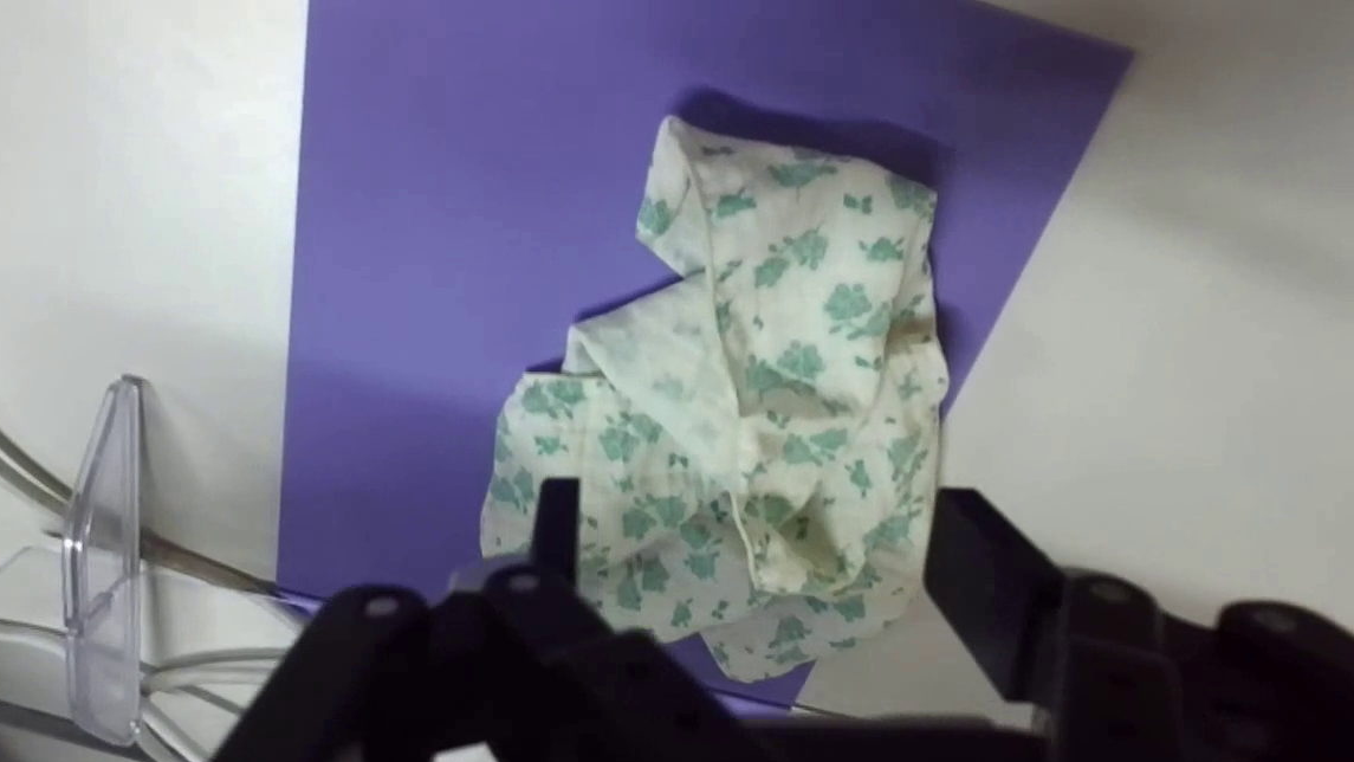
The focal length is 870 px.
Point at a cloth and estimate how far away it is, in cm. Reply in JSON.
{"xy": [810, 344], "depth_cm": 31.3}
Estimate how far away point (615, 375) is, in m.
0.325
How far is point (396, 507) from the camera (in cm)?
38.5
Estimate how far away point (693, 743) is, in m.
0.084
